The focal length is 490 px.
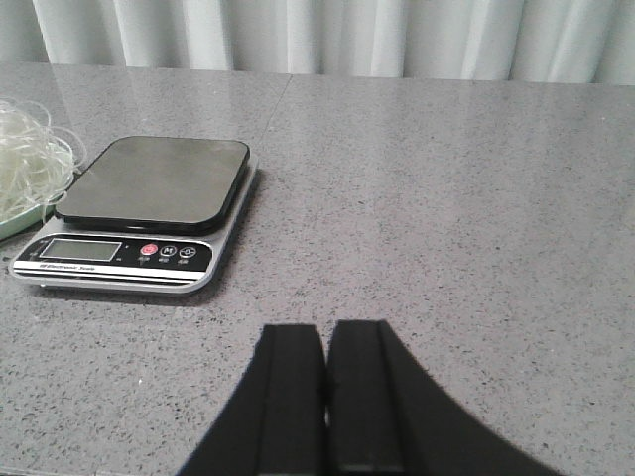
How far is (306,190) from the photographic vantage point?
0.48 m

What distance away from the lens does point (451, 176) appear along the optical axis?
1.649ft

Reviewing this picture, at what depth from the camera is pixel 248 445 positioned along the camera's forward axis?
70 mm

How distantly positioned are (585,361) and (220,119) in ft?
1.58

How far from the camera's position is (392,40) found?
2.389 ft

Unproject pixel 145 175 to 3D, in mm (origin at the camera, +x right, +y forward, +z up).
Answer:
(-149, 432, 45)

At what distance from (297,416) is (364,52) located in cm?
75.4

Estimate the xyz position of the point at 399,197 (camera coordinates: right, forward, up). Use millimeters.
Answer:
(82, 469, 28)

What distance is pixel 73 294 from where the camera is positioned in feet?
1.19

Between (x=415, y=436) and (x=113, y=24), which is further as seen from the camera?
(x=113, y=24)

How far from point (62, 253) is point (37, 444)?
0.476ft

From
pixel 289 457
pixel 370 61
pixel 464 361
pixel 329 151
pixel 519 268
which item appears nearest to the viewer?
pixel 289 457

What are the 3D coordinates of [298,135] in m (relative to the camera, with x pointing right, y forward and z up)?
(-0.019, 0.584, 0.109)

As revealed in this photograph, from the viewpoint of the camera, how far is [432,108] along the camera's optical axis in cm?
64.8

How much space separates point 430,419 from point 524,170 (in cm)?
49.1

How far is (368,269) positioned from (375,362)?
292mm

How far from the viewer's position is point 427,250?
1.319ft

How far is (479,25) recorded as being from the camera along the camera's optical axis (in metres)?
0.70

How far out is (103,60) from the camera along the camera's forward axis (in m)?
0.83

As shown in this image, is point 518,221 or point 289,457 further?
point 518,221

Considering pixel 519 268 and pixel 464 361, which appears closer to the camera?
pixel 464 361

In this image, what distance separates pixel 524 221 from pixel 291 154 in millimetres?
249

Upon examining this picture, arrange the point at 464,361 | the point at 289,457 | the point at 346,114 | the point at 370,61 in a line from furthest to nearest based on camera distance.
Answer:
the point at 370,61
the point at 346,114
the point at 464,361
the point at 289,457
